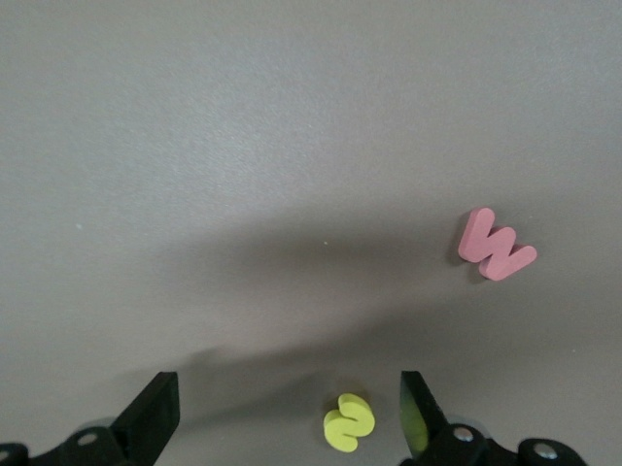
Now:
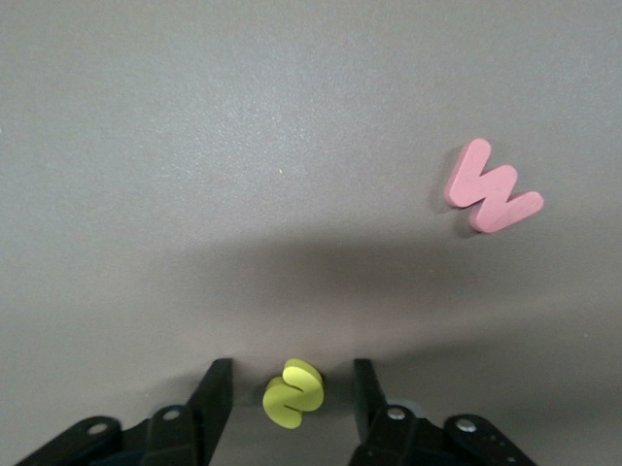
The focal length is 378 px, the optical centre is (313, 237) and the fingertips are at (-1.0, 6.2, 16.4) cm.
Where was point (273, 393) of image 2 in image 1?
[332, 424]
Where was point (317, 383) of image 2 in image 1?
[369, 414]
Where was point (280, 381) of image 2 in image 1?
[337, 413]
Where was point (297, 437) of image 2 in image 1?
[353, 458]
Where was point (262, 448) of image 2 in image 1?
out of view
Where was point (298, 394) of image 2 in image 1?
[354, 424]
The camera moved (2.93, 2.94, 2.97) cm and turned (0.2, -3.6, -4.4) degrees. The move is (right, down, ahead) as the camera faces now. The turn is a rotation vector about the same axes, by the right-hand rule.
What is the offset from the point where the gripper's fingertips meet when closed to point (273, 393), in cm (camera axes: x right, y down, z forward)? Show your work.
Match in image 1: (332, 424)
Lens distortion: small
Without the rotation = (332, 424) rotated by (-0.2, 3.6, 4.4) degrees = (341, 428)
Disparity in x = 341 - 273 = 68 px
Pixels from centre = 341 - 313 = 28 px
Depth = (focal length · move right - pixels from centre · move ahead) / disparity = (378 · 2.93 - 28 · 2.97) / 68 = (1107.54 - 83.16) / 68 = 1024.38 / 68 = 15.1 cm
Right of the camera = (x - centre x) · depth / focal length = (273 - 313) · 15.1 / 378 = -1.6 cm
Down from the camera = (y - centre y) · depth / focal length = (393 - 237) · 15.1 / 378 = 6.2 cm
Offset = (right, down, depth) - fingertips = (-1.6, 6.2, 15.1) - (-1.0, 6.2, 16.4) = (-0.6, 0.0, -1.3) cm
Would the fingertips close on that exact spot? yes
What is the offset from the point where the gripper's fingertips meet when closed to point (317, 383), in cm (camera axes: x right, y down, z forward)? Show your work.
Match in image 1: (369, 414)
Lens distortion: small
Without the rotation = (369, 414) rotated by (-0.2, 3.6, 4.4) degrees = (380, 422)
Disparity in x = 380 - 317 = 63 px
Pixels from centre = 380 - 313 = 67 px
Depth = (focal length · move right - pixels from centre · move ahead) / disparity = (378 · 2.93 - 67 · 2.97) / 63 = (1107.54 - 198.99) / 63 = 908.55 / 63 = 14.4 cm
Right of the camera = (x - centre x) · depth / focal length = (317 - 313) · 14.4 / 378 = 0.2 cm
Down from the camera = (y - centre y) · depth / focal length = (383 - 237) · 14.4 / 378 = 5.6 cm
Offset = (right, down, depth) - fingertips = (0.2, 5.6, 14.4) - (-1.0, 6.2, 16.4) = (1.2, -0.6, -2.0) cm
Would the fingertips close on that exact spot? yes
